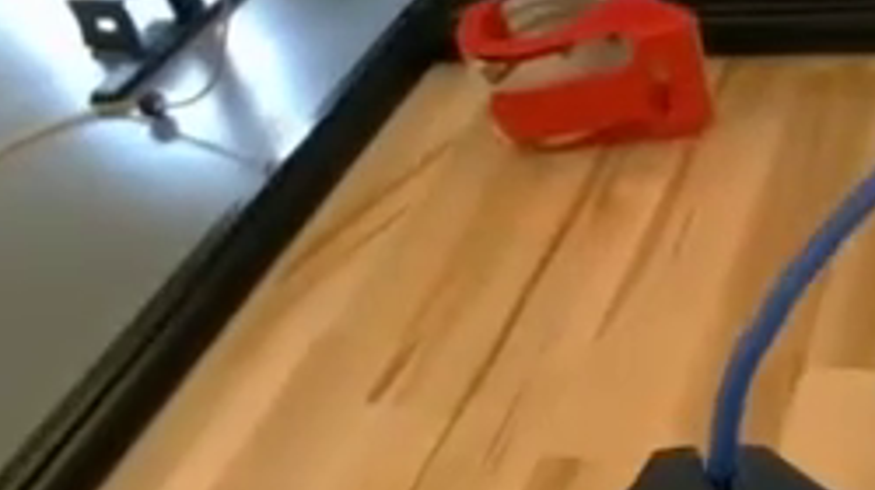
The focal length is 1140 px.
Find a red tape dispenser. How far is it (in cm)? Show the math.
Pixel: (579, 47)
Edge pixels: (485, 73), (700, 49)
Size in pixels = √((700 − 485)² + (73 − 49)²) = 216 px
True size ≈ 10.8 cm
Distance = focal length × true size ÷ size in pixels = 1140 × 10.8 ÷ 216 = 57.0 cm
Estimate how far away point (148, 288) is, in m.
2.084
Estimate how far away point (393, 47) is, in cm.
67.3
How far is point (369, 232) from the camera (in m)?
0.563
